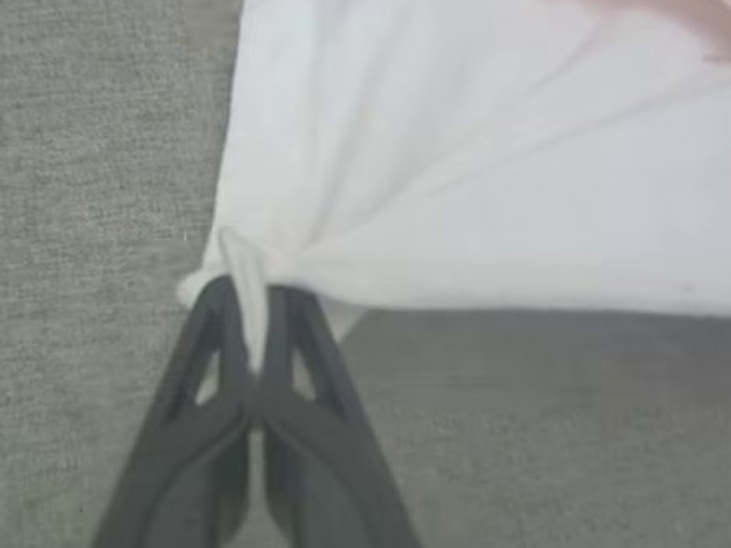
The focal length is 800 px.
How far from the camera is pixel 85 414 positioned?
0.486 feet

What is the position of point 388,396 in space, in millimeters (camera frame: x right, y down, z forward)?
(5, 25, 164)

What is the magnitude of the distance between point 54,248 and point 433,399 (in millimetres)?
84

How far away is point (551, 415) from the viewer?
0.563 feet

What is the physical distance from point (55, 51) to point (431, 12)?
0.086 m

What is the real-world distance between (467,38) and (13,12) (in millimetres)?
104

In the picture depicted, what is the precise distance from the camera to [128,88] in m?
0.172

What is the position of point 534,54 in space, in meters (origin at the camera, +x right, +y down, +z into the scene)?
(0.038, -0.050, 0.180)

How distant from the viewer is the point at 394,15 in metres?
0.176

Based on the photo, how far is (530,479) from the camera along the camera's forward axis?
16.7cm

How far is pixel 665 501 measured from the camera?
0.173 m

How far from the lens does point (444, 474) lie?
6.39 inches

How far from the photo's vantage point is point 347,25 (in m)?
0.174

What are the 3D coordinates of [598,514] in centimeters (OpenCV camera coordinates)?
(4.7, 4.9, 16.8)

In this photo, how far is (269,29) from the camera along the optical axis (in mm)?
177
